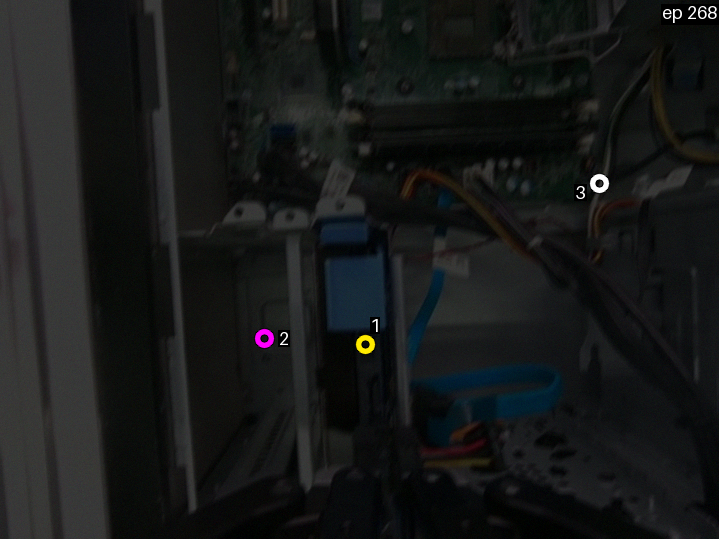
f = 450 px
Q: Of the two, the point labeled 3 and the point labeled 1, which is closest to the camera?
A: point labeled 1
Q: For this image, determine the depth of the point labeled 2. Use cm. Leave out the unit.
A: 31.3
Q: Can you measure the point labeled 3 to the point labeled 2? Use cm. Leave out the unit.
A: 24.8
